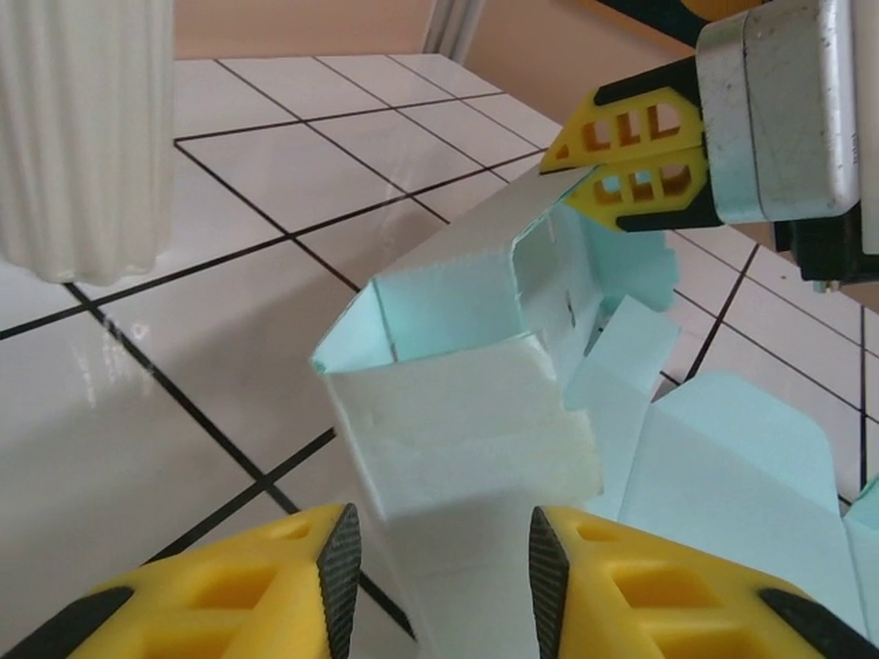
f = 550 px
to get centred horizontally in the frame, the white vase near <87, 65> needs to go right.
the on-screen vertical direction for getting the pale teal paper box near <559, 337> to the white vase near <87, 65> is up
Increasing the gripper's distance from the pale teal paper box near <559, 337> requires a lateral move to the left.
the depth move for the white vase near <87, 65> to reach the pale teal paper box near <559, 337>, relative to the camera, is farther
